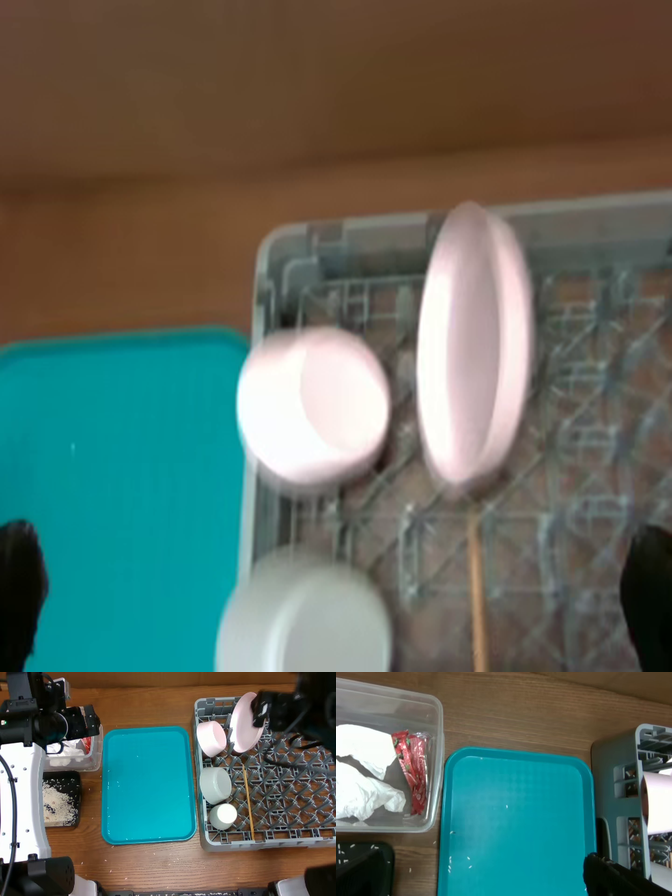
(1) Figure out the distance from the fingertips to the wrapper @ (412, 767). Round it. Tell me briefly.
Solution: Estimated at 0.28 m.
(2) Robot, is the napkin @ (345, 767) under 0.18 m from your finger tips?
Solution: No
